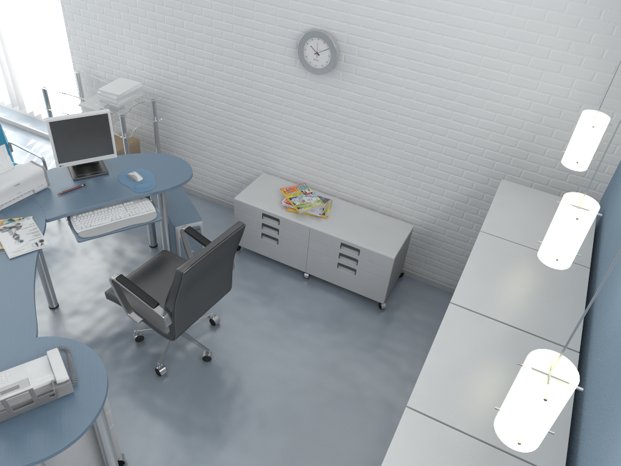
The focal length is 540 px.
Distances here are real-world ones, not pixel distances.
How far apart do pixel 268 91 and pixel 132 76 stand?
4.17ft

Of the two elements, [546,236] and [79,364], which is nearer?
[546,236]

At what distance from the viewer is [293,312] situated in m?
3.70

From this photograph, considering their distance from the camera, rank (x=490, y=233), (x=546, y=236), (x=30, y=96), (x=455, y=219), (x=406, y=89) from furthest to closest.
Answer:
(x=30, y=96) → (x=455, y=219) → (x=406, y=89) → (x=490, y=233) → (x=546, y=236)

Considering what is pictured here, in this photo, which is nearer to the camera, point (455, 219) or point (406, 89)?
point (406, 89)

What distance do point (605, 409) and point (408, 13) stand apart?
2333 mm

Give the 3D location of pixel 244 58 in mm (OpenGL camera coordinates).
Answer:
(-459, 1217, -3754)

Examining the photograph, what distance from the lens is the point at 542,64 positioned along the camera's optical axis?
2915 mm

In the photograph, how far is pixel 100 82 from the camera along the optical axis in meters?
4.35

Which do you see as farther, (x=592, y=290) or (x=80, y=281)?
(x=80, y=281)

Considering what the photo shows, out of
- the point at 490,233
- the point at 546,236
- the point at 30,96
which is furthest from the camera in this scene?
the point at 30,96

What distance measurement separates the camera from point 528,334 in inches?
84.6

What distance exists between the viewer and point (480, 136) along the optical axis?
328 cm

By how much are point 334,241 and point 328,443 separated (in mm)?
1303

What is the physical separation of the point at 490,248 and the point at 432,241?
4.23 feet

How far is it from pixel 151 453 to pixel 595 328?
7.30 ft

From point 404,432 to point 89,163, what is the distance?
2.73 metres

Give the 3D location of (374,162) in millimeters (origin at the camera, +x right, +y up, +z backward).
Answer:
(443, 489, -3723)

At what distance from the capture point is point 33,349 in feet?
7.75

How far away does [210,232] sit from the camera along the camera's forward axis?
14.1 feet

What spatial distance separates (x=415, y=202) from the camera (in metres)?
3.75

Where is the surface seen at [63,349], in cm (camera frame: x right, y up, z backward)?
(-109, -51, -237)

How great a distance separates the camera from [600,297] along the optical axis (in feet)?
7.43
